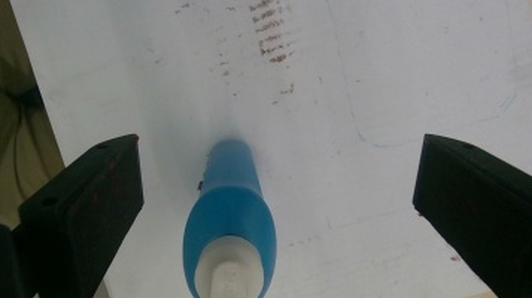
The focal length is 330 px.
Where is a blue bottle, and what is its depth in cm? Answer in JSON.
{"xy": [230, 231], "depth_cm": 16.2}
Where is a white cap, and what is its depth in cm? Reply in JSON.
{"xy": [228, 271], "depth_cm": 14.0}
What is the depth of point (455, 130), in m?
0.342
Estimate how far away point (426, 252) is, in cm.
35.8
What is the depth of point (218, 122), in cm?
33.2
